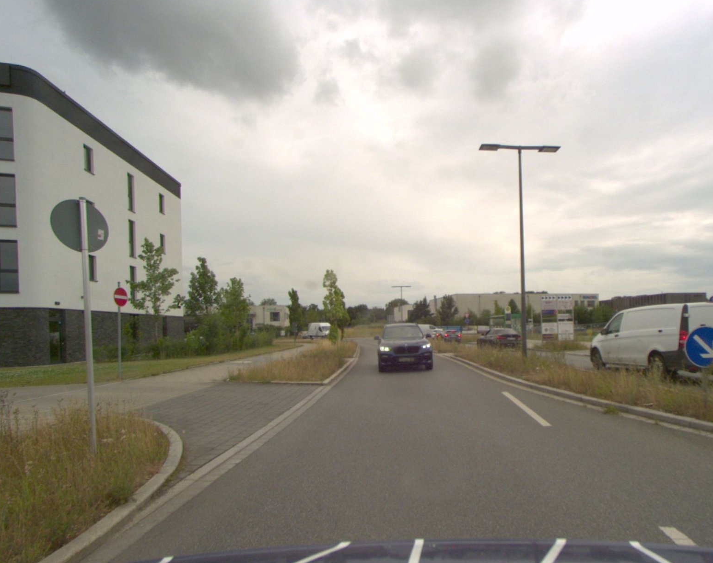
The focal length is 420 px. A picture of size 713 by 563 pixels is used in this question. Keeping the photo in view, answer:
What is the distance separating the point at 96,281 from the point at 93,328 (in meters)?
2.84

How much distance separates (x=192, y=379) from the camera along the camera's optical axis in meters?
14.1

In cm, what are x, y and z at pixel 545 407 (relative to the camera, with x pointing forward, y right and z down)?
(718, 355, 233)

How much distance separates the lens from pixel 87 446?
5647mm

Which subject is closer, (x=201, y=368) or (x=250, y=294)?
(x=201, y=368)

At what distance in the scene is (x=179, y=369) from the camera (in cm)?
1680

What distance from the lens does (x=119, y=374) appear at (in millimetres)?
15850

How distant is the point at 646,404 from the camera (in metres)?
5.87

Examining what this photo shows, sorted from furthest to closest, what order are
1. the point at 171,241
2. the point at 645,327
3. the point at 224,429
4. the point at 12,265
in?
the point at 171,241
the point at 12,265
the point at 645,327
the point at 224,429

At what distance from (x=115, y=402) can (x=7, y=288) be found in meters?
17.5

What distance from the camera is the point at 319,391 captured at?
10889mm

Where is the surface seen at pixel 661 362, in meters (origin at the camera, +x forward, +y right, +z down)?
(8.72, 7.18, 1.88)

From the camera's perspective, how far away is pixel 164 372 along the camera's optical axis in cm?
1611

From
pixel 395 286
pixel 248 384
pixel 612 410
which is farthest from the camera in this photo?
pixel 395 286

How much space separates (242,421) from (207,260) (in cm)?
2575

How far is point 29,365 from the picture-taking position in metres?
22.7

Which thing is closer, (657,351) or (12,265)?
(657,351)

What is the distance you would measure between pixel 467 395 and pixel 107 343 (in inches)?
1020

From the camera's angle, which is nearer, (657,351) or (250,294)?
(657,351)

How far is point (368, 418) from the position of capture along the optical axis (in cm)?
730

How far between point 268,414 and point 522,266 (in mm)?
8721

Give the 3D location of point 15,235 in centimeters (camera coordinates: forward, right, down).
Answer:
(2331, -1596, -198)

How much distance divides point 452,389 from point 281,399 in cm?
408
